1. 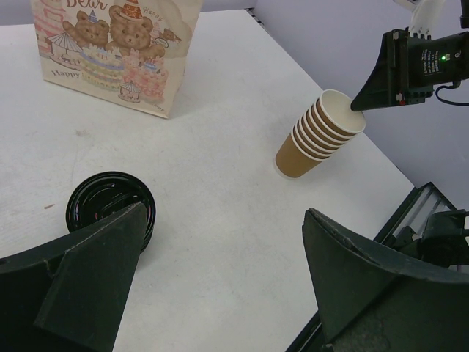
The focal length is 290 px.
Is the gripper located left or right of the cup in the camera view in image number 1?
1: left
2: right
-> 1
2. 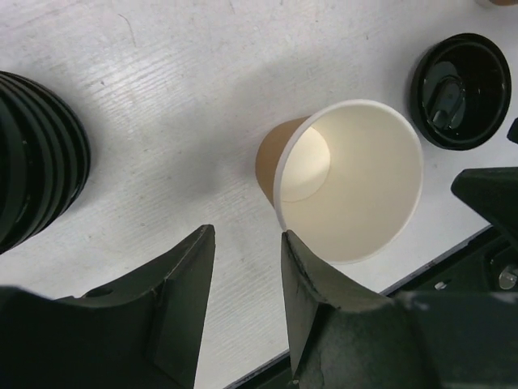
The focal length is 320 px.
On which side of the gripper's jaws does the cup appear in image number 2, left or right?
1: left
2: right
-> 2
